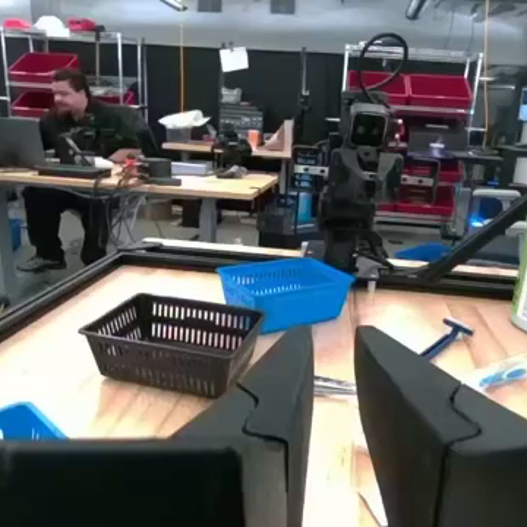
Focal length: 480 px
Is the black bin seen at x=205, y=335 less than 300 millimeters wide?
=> Yes.
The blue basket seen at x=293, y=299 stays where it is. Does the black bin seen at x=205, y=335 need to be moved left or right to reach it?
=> Right.
